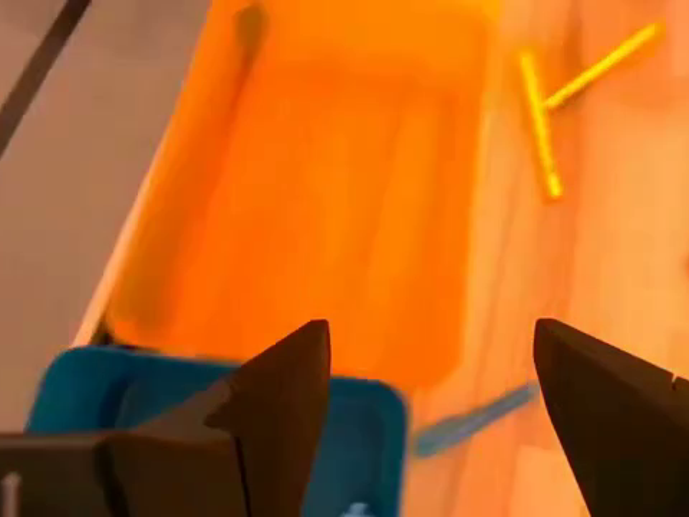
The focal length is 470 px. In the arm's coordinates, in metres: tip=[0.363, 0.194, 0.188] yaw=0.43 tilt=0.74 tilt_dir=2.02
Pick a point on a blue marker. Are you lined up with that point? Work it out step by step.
Blue marker: at (445, 432)
Spot straight below the gripper: (418, 413)
Offset right in the image ≈ 0.017 m
Offset up in the image ≈ -0.012 m
Image right, in the arm's axes = (cos(yaw), sin(yaw)) = (cos(0.43), sin(0.43)) = (0.909, 0.417)
Image up, in the arm's axes = (-sin(yaw), cos(yaw)) = (-0.417, 0.909)
Move = offset right · image right + offset up · image up = 0.017 · (0.909, 0.417) + (-0.012) · (-0.417, 0.909) = (0.020, -0.004) m
Goal = tip + move = (0.363, 0.194) + (0.020, -0.004) = (0.383, 0.190) m
Distance to move = √(0.020² + (-0.004)²) = 0.02040 m
Lined up (within 0.02 m)? 0.02040 ≥ 0.02, so no
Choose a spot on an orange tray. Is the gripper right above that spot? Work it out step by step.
Orange tray: at (306, 216)
Spot straight below the gripper: (418, 413)
Offset right in the image ≈ -0.078 m
Offset up in the image ≈ 0.133 m
Image right, in the arm's axes = (cos(yaw), sin(yaw)) = (cos(0.43), sin(0.43)) = (0.909, 0.417)
Image up, in the arm's axes = (-sin(yaw), cos(yaw)) = (-0.417, 0.909)
Move = offset right · image right + offset up · image up = -0.078 · (0.909, 0.417) + 0.133 · (-0.417, 0.909) = (-0.126, 0.088) m
Goal = tip + move = (0.363, 0.194) + (-0.126, 0.088) = (0.237, 0.282) m
Distance to move = √((-0.126)² + 0.088²) = 0.154 m
Lined up (within 0.02 m)? 0.154 ≥ 0.02, so no
